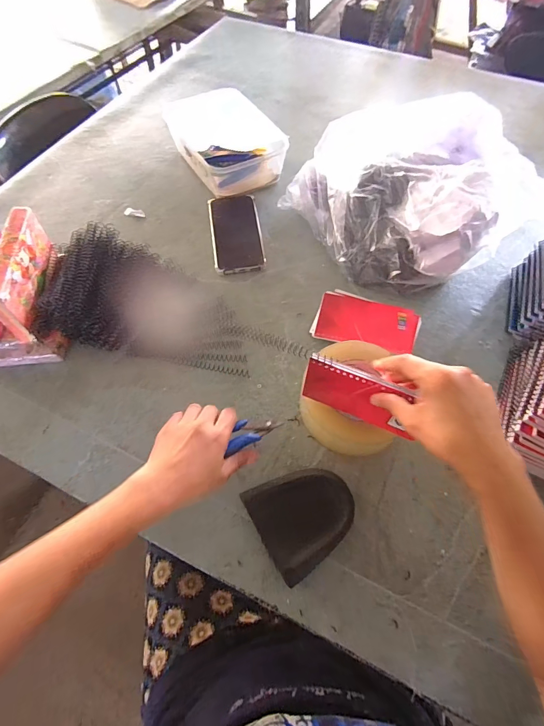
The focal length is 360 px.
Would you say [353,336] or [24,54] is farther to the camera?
[24,54]

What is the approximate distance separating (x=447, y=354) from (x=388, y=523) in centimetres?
24.5

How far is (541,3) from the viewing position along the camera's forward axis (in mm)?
1523

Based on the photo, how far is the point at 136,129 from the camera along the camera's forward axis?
81.9 cm

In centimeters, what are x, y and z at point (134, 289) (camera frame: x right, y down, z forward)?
(-19.6, -10.5, 51.9)

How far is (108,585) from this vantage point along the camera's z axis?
121.9 centimetres

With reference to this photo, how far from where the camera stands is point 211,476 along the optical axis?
359 mm

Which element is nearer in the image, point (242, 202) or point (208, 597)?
point (208, 597)

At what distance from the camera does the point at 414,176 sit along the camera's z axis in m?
0.50

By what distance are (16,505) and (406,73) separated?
1821 millimetres

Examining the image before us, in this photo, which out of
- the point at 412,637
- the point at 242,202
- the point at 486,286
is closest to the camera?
the point at 412,637

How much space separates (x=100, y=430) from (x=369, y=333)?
0.38 meters

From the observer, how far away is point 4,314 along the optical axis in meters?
0.44

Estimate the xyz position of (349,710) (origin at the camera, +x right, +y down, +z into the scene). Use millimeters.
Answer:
(76, 339, 356)

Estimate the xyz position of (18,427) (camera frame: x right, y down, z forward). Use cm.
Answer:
(-32.0, 8.1, 45.9)

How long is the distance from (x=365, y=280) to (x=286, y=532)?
1.215ft

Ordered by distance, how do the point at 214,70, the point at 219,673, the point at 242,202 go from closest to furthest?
the point at 219,673, the point at 242,202, the point at 214,70

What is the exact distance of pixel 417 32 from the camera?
1.51m

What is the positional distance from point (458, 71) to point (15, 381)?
1.21 meters

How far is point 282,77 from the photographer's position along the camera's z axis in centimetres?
91.2

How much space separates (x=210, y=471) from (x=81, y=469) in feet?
0.59

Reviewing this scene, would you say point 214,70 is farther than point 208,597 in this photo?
Yes

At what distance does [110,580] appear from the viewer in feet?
4.02
